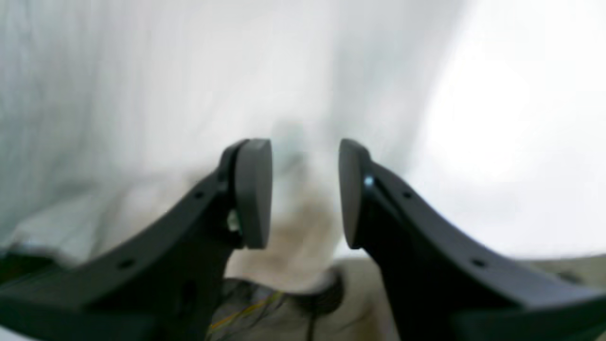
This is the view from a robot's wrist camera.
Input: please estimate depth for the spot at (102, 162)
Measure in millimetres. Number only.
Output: 173
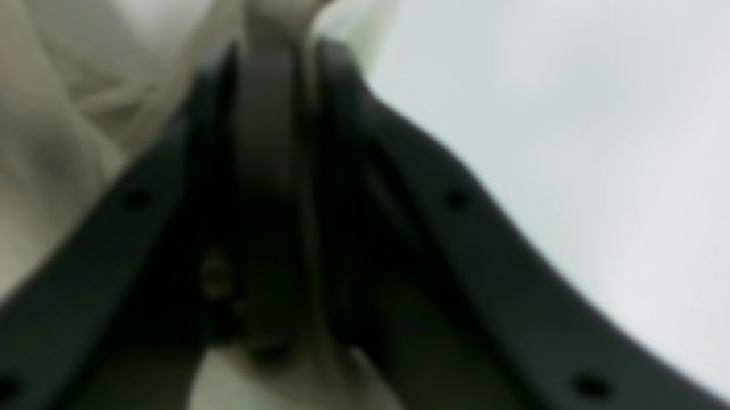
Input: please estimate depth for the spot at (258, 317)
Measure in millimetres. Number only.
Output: 101
